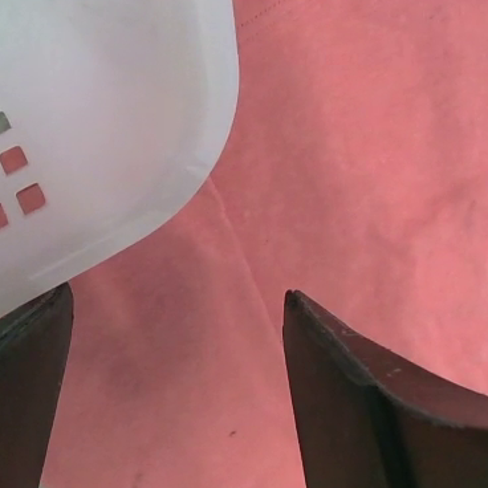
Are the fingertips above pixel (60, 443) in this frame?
yes

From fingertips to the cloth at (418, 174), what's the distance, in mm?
162 millimeters

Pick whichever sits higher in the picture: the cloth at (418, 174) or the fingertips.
the cloth at (418, 174)

